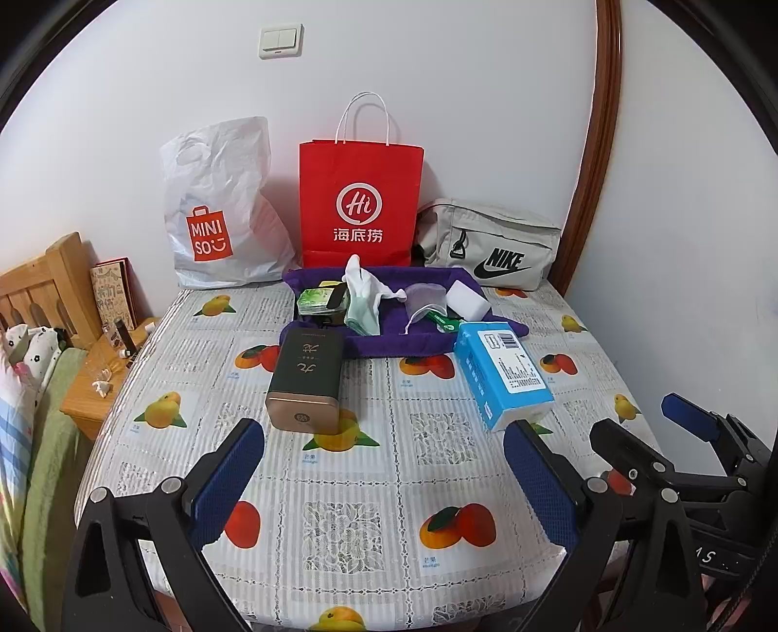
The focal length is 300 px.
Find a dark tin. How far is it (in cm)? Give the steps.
Position in the image: (306, 383)
Edges: (271, 378), (340, 382)
Span in the image = √((340 - 271)² + (382 - 378)²) = 69 px
True span ≈ 7.8 cm
Distance from the camera = focal length × true span / span in the image = 300 × 7.8 / 69 = 33.9 cm
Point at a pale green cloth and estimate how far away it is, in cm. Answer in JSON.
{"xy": [362, 313], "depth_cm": 44.9}
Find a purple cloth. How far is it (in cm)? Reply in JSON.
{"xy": [389, 340], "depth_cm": 42.6}
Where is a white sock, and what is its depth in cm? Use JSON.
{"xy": [362, 279], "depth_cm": 48.3}
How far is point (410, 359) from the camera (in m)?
0.45
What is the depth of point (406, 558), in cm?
23.4
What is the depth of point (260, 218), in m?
0.47
